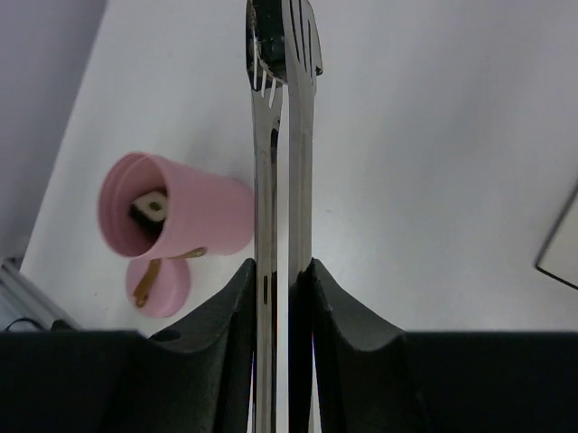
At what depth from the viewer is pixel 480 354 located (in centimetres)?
3.3

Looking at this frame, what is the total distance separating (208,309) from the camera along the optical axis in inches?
3.65

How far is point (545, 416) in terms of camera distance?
1.15 inches

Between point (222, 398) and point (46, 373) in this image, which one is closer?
point (46, 373)

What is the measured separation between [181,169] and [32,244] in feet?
1.565

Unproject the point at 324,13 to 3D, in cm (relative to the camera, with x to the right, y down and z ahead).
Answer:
(4.6, -25.2, 43.1)

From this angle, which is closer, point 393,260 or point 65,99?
point 393,260

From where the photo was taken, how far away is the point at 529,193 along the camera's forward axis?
0.327 m

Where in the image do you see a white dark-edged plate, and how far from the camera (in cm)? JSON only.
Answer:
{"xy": [562, 244], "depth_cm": 30.8}

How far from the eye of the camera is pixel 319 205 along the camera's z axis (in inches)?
16.42

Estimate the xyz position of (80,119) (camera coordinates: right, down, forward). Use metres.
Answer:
(-0.366, -0.174, 0.620)

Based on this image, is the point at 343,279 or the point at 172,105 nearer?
the point at 343,279

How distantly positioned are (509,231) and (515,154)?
0.074 metres

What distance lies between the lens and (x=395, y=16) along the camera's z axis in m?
0.393

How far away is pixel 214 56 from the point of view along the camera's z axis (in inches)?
19.67

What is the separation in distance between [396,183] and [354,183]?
4.6cm

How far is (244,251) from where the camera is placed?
0.460 metres

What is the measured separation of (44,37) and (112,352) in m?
0.804
